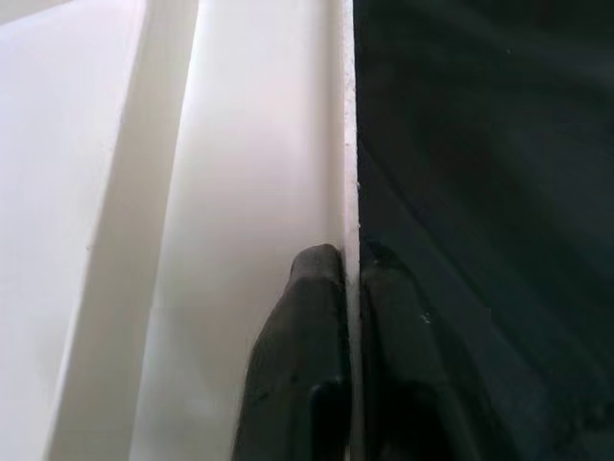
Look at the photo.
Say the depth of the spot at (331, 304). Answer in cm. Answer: 6.7 cm
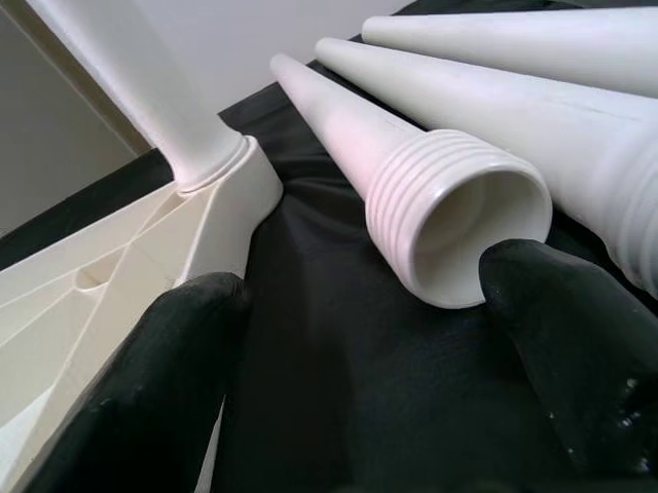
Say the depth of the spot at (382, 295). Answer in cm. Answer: 14.6 cm
